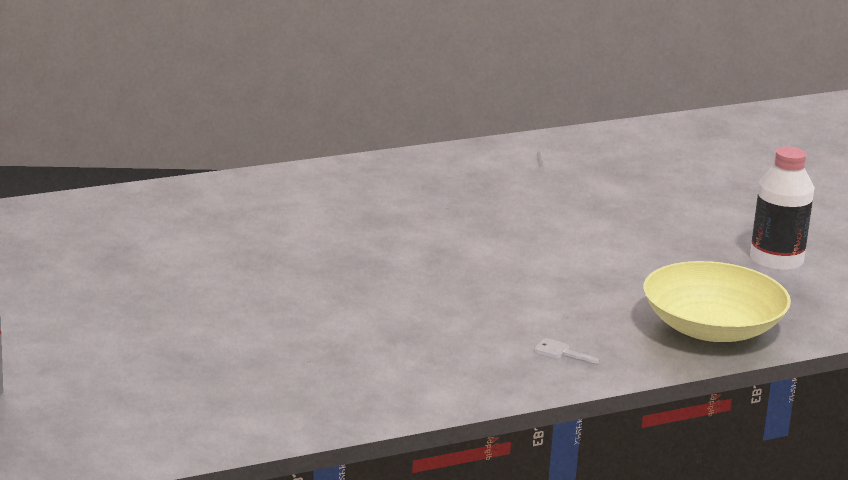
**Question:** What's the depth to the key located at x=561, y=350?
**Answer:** 1.92 m or so.

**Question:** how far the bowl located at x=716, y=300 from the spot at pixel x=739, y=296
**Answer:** About 0.02 m, straight-line.

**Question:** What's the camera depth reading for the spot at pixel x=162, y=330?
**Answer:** Its depth is about 1.92 m.

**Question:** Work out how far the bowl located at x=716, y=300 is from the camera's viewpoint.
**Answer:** Looks like 2.02 m.

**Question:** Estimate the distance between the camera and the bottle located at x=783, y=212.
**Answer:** The depth is 2.08 m.

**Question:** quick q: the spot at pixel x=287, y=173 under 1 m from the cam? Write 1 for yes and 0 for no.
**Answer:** 0

